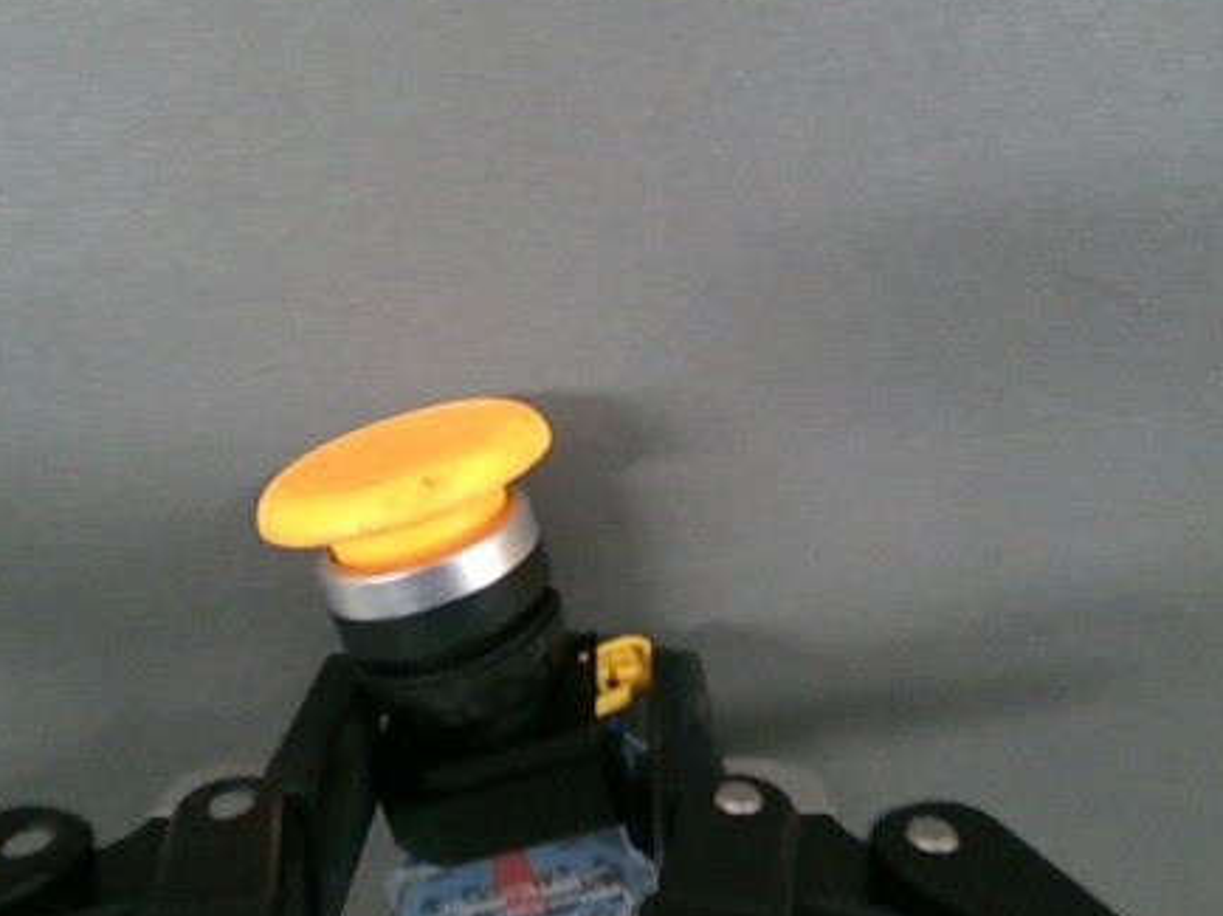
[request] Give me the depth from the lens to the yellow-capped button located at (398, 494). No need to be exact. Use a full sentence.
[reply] The camera is separated from the yellow-capped button located at (398, 494) by 14 centimeters.
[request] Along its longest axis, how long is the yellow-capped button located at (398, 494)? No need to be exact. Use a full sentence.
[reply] The longest visible dimension of the yellow-capped button located at (398, 494) is 4 centimeters.
